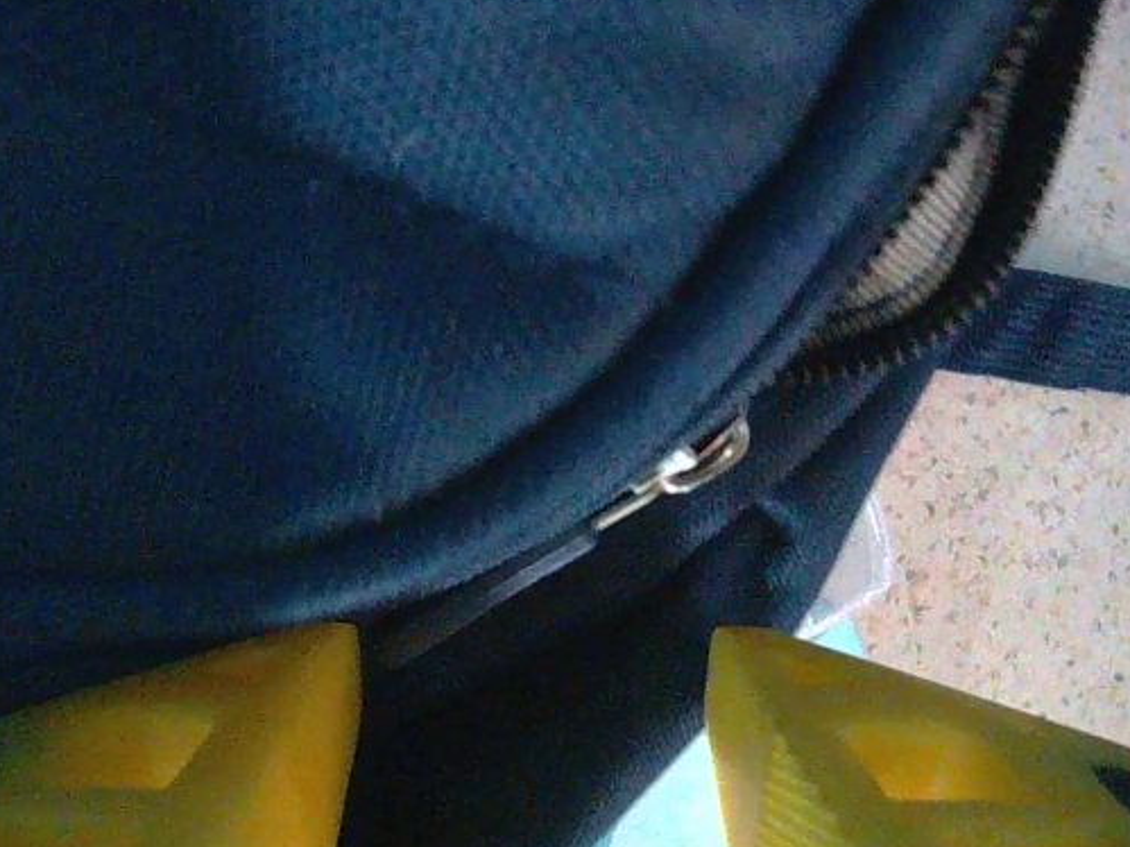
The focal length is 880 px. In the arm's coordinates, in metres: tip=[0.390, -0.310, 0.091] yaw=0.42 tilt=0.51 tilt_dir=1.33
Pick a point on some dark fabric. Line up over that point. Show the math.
Dark fabric: at (247, 143)
Spot straight below the gripper: (499, 628)
Error right in the image ≈ -0.028 m
Error up in the image ≈ 0.052 m
Image right, in the arm's axes = (cos(yaw), sin(yaw)) = (cos(0.42), sin(0.42)) = (0.913, 0.408)
Image up, in the arm's axes = (-sin(yaw), cos(yaw)) = (-0.408, 0.913)
Move = error right · image right + error up · image up = -0.028 · (0.913, 0.408) + 0.052 · (-0.408, 0.913) = (-0.047, 0.036) m
Target = tip + move = (0.390, -0.310) + (-0.047, 0.036) = (0.343, -0.274) m
Distance to move = √((-0.047)² + 0.036²) = 0.059 m
Lined up already (within 0.02 m)? 0.059 ≥ 0.02, so no
